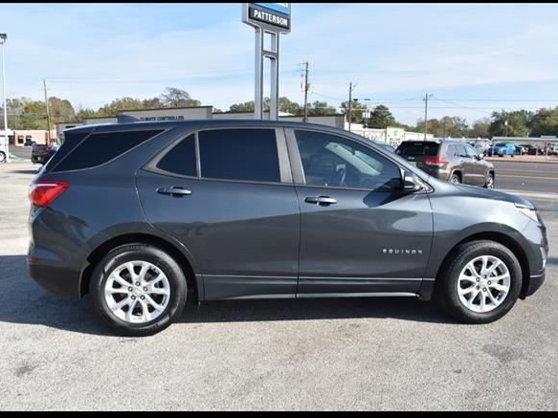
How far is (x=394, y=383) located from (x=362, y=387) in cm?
23

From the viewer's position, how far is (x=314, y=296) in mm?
4016

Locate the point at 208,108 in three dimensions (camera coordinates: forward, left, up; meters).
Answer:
(40.66, 6.09, 8.64)

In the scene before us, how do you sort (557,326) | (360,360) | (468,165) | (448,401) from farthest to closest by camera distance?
(468,165), (557,326), (360,360), (448,401)

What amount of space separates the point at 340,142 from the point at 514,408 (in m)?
2.35

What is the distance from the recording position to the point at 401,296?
4058 millimetres

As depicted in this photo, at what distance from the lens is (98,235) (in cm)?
379

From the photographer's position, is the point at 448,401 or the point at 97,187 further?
the point at 97,187

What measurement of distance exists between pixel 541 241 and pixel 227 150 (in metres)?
2.90

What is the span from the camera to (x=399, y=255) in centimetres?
399

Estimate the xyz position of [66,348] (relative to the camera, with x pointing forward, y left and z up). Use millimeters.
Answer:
(3663, 1645, -1082)

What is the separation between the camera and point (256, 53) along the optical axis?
47.7ft

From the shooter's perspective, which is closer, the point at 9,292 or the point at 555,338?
the point at 555,338

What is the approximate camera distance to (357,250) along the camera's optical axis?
3.94 meters

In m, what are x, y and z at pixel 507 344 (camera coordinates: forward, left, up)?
(3.72, -1.79, -1.06)

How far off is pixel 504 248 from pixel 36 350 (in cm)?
392

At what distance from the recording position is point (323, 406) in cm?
285

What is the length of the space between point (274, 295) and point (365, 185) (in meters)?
1.20

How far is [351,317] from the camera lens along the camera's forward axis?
14.0ft

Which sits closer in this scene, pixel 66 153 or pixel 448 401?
pixel 448 401

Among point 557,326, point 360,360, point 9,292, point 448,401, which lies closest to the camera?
point 448,401

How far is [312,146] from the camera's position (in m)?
4.06

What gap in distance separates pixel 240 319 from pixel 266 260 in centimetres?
70
